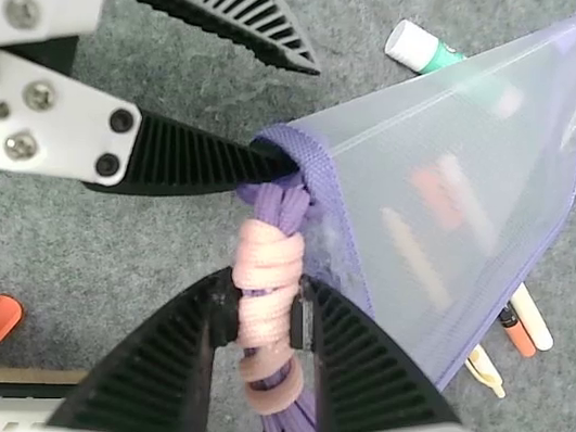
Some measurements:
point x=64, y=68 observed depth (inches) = 4.2
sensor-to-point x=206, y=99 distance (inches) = 9.9
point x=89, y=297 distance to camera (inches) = 9.8
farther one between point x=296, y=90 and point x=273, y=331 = point x=296, y=90
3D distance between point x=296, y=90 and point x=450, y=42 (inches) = 3.8
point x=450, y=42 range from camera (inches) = 11.0
